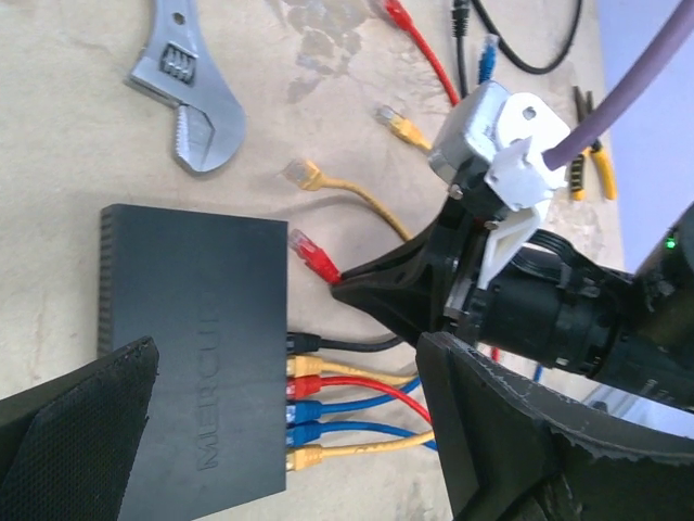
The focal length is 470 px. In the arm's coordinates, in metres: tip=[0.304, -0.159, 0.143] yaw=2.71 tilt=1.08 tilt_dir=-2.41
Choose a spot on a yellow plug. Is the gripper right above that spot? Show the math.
Yellow plug: pixel (403, 129)
Where the gripper would land: (174, 330)
Offset right in the picture ≈ 0.186 m
Offset up in the picture ≈ 0.155 m
Picture right, in the arm's axes = (cos(yaw), sin(yaw)) = (cos(2.71), sin(2.71)) = (-0.908, 0.418)
Picture up, in the arm's axes = (-sin(yaw), cos(yaw)) = (-0.418, -0.908)
Move = offset right × picture right + offset up × picture up = 0.186 × (-0.908, 0.418) + 0.155 × (-0.418, -0.908) = (-0.234, -0.063) m
New position = tip + move = (0.304, -0.159) + (-0.234, -0.063) = (0.070, -0.222) m
Distance to move = √((-0.234)² + (-0.063)²) = 0.242 m
Lined up (within 0.02 m)? 0.242 ≥ 0.02, so no
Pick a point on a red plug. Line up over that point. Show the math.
Red plug: pixel (318, 261)
Where the gripper would land: (174, 330)
Offset right in the picture ≈ 0.102 m
Offset up in the picture ≈ 0.044 m
Picture right, in the arm's axes = (cos(yaw), sin(yaw)) = (cos(2.71), sin(2.71)) = (-0.908, 0.418)
Picture up, in the arm's axes = (-sin(yaw), cos(yaw)) = (-0.418, -0.908)
Move = offset right × picture right + offset up × picture up = 0.102 × (-0.908, 0.418) + 0.044 × (-0.418, -0.908) = (-0.111, 0.003) m
New position = tip + move = (0.304, -0.159) + (-0.111, 0.003) = (0.193, -0.156) m
Distance to move = √((-0.111)² + 0.003²) = 0.111 m
Lined up before the move (within 0.02 m)? 0.111 ≥ 0.02, so no
